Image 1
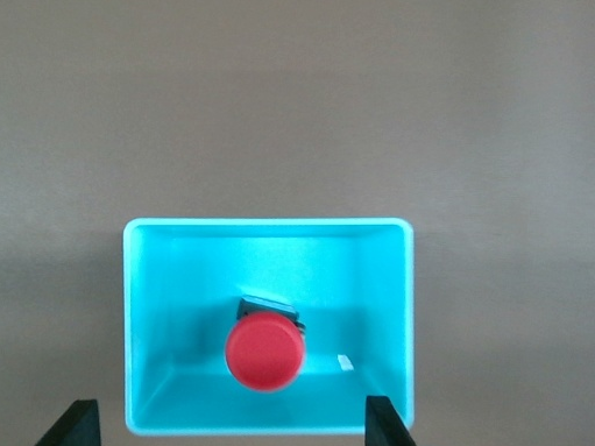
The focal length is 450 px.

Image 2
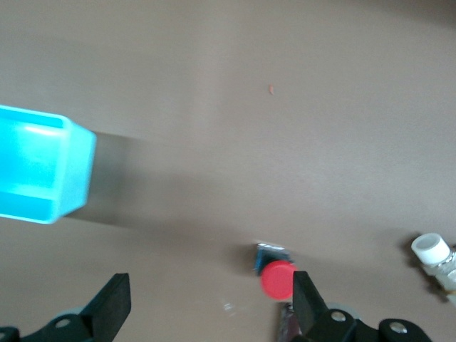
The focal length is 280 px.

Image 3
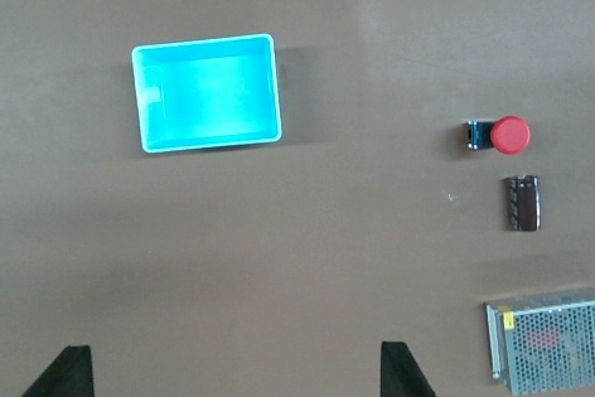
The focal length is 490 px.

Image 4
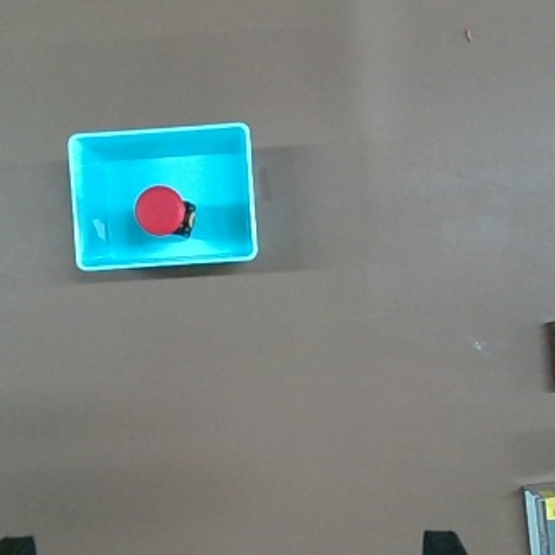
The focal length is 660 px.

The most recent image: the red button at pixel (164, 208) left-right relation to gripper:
left
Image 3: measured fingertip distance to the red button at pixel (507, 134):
0.411 m
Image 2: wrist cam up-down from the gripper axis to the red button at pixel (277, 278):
down 0.048 m
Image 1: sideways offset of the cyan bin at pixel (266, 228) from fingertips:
right 0.012 m
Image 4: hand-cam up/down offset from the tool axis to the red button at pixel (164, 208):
up 0.105 m
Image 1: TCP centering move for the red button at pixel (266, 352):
right 0.012 m, up 0.003 m
